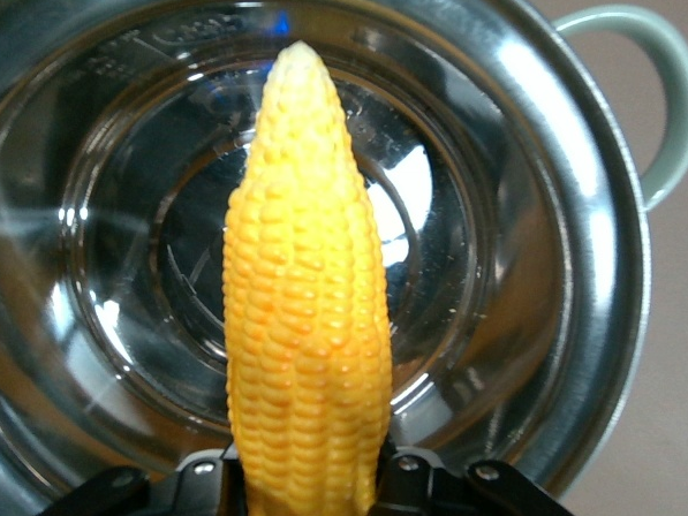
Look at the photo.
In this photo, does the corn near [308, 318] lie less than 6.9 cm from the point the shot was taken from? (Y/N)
N
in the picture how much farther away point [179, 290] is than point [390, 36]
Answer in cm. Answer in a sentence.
Point [179, 290] is 8 cm farther back.
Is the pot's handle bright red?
No, it's pale green.
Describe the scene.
A black gripper at the bottom edge holds a yellow ear of corn upright in the view. Behind it is a shiny, empty-looking metal pot with a pale green handle at the upper right. The pot sits on a plain brownish-grey surface.
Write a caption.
A gripper holds a yellow ear of corn over a shiny metal pot.
